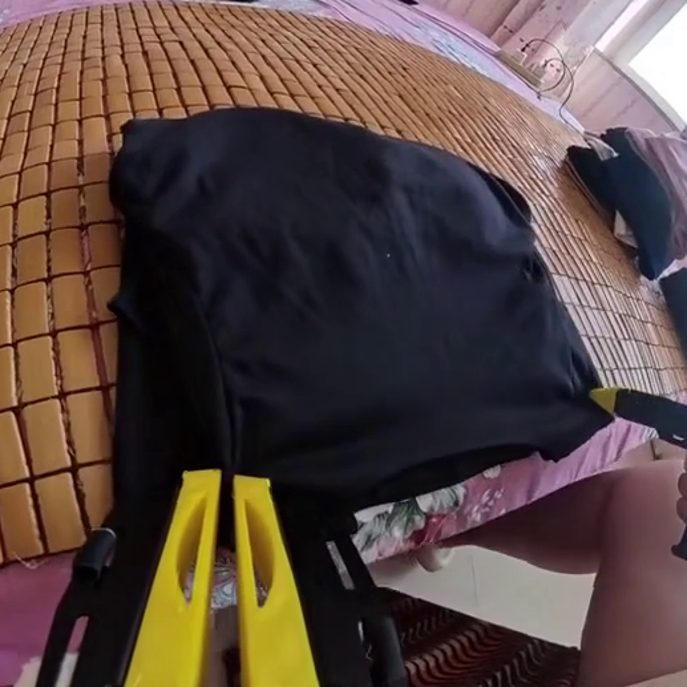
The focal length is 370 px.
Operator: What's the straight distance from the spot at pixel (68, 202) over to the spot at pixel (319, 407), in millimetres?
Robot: about 195 mm
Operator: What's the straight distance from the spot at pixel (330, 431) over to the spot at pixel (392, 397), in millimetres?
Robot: about 41 mm
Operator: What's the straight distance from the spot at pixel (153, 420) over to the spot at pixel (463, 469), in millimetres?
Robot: about 173 mm
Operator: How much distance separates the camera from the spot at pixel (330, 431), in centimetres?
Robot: about 17.5 cm
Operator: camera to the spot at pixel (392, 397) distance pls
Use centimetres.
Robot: about 19.7 cm
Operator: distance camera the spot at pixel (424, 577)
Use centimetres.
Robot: about 66.6 cm
